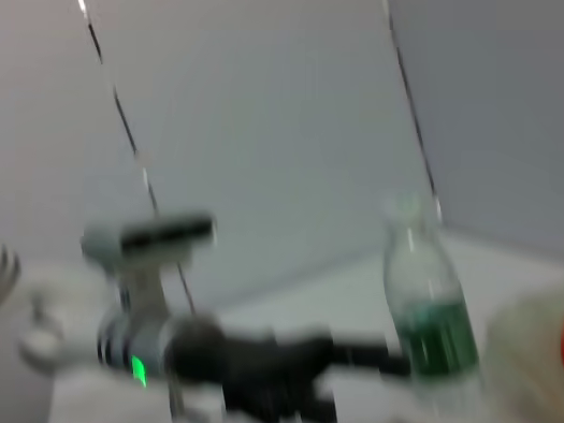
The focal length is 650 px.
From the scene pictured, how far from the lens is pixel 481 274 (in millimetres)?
773

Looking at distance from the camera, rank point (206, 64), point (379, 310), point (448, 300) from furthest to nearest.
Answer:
point (206, 64)
point (379, 310)
point (448, 300)

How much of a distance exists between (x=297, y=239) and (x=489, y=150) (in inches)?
11.85

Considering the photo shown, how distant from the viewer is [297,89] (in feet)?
3.024

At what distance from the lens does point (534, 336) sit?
1.742ft

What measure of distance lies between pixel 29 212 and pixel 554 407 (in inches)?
26.81

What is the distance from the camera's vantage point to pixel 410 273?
1.624ft

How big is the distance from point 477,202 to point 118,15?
53.7 cm

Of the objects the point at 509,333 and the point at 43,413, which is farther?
the point at 43,413

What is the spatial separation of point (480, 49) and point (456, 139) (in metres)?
0.153

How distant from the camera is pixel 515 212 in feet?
2.669

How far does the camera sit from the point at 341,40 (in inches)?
36.50

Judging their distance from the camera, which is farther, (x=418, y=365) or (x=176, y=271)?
(x=176, y=271)

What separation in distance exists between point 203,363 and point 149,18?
56.4cm

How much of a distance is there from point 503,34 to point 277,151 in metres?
0.345

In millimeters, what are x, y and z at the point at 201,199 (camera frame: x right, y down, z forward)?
(-113, -17, 913)

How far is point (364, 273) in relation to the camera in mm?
901

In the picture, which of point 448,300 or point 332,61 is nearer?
point 448,300

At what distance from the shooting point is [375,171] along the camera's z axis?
971 mm

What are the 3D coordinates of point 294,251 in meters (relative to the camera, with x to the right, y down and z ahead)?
(0.019, 0.060, 0.960)

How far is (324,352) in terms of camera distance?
1.419 feet

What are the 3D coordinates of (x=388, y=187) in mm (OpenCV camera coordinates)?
(161, -37, 980)

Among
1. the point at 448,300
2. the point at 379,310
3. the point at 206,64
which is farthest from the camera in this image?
the point at 206,64
